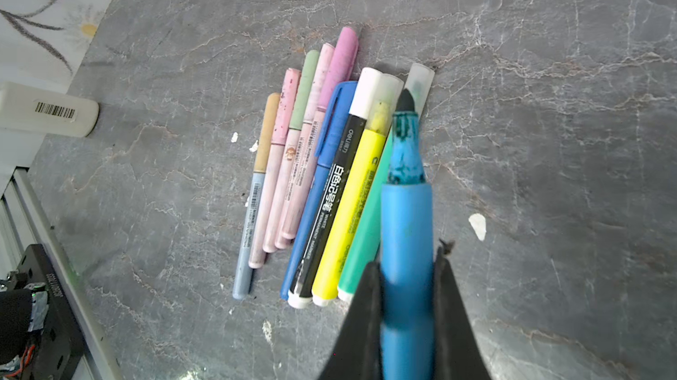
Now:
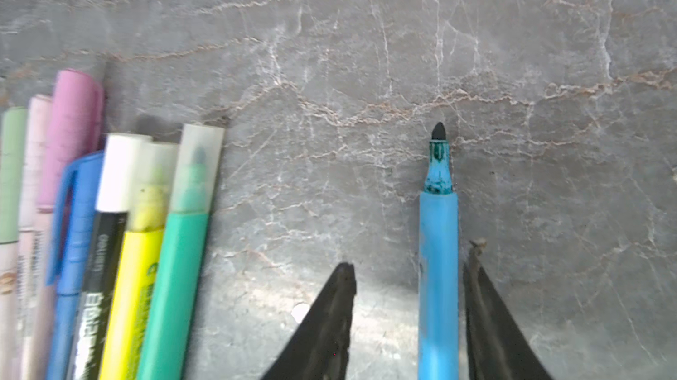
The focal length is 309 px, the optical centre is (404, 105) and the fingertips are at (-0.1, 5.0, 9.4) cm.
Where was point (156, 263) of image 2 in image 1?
[378, 157]
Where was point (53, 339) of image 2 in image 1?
[311, 192]
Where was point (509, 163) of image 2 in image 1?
out of view
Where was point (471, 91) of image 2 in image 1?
[664, 54]
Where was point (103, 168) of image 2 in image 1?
[357, 87]
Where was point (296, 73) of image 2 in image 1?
[493, 37]
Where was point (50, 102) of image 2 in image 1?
[333, 46]
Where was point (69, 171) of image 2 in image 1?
[337, 88]
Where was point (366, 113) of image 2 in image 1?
[552, 69]
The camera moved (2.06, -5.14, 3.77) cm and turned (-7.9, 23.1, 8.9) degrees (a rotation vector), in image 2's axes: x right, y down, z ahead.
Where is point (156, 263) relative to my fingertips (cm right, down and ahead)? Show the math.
Same point in image 1: (378, 157)
Lens distortion: small
With the camera's turn undone = (378, 157) rotated by (7.9, -23.1, -8.9) degrees = (249, 131)
Shift in y = 131 - 263 = -132 px
Pixels from centre = 131 - 105 = 26 px
Depth = (focal length * move down - pixels from centre * move ahead) / shift = (309 * (-5.14) - 26 * 3.77) / (-132) = (-1588.26 - 98.02) / (-132) = -1686.28 / (-132) = 12.8 cm
Right of the camera ≈ -10.4 cm
Down from the camera ≈ 6.1 cm
Offset = (right, down, depth) - fingertips = (-10.4, 6.1, 12.8) - (-0.1, 5.0, 9.4) = (-10.3, 1.1, 3.4) cm
Between the fingers? no
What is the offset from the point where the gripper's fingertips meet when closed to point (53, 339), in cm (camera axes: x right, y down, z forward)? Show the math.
Same point in image 1: (311, 192)
Lens distortion: small
With the camera's turn undone = (311, 192) rotated by (7.9, -23.1, -8.9) degrees = (170, 188)
Shift in y = 188 - 339 = -151 px
Pixels from centre = 188 - 105 = 83 px
Depth = (focal length * move down - pixels from centre * move ahead) / shift = (309 * (-5.14) - 83 * 3.77) / (-151) = (-1588.26 - 312.91) / (-151) = -1901.17 / (-151) = 12.6 cm
Right of the camera ≈ -14.4 cm
Down from the camera ≈ 8.9 cm
Offset = (right, down, depth) - fingertips = (-14.4, 8.9, 12.6) - (-0.1, 5.0, 9.4) = (-14.3, 3.9, 3.2) cm
Between the fingers? no
